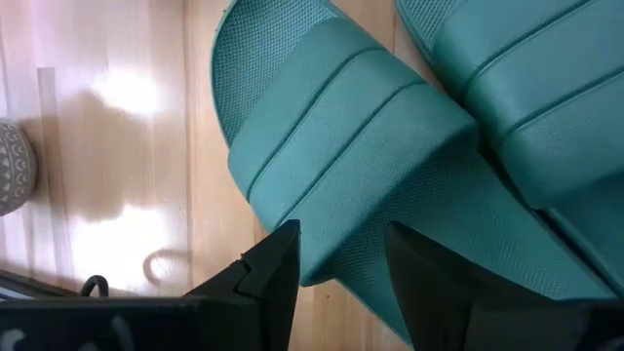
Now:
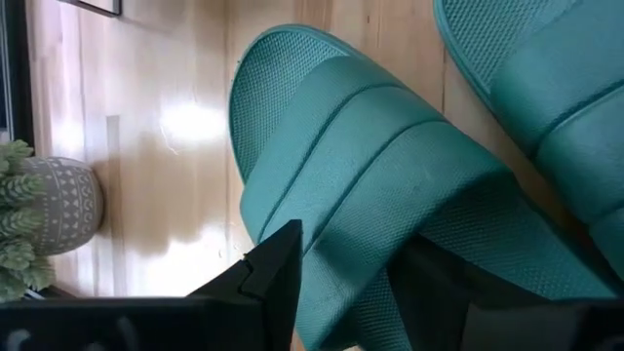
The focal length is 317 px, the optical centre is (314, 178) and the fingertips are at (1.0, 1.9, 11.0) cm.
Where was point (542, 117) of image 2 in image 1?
[470, 66]
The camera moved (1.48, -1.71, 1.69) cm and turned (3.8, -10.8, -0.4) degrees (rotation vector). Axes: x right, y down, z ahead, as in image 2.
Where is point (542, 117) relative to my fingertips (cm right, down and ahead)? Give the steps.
In image 1: (470, 66)
Lens distortion: small
With the camera's turn undone = (470, 66) rotated by (-3.8, 10.8, 0.4) degrees = (549, 79)
Disparity in y = 79 - 117 = -38 px
Pixels from centre = 79 - 178 = -99 px
Depth = (focal length · move down - pixels from centre · move ahead) / disparity = (317 · (-1.71) - (-99) · 1.69) / (-38) = (-542.07 - (-167.31)) / (-38) = -374.76 / (-38) = 9.9 cm
Right of the camera = (x - centre x) · depth / focal length = (542 - 314) · 9.9 / 317 = 7.1 cm
Down from the camera = (y - centre y) · depth / focal length = (117 - 178) · 9.9 / 317 = -1.9 cm
From the fingertips = (right, down, depth) - fingertips = (7.1, -1.9, 9.9) - (1.0, 1.9, 11.0) = (6.1, -3.8, -1.1) cm
Is that point where the fingertips would close? no
